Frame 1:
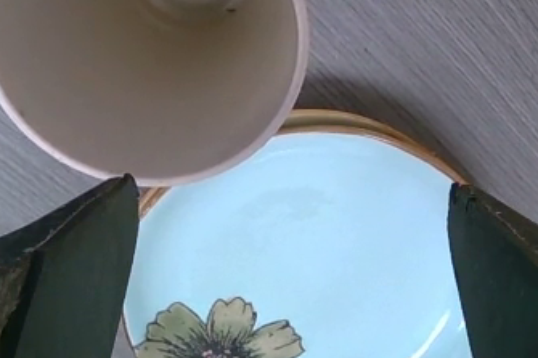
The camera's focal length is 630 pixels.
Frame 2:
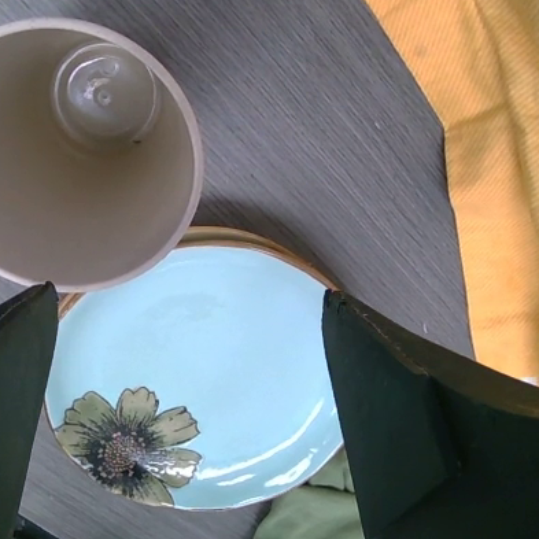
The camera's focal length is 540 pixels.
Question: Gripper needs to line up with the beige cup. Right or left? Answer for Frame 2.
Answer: left

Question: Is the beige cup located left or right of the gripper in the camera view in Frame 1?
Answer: left

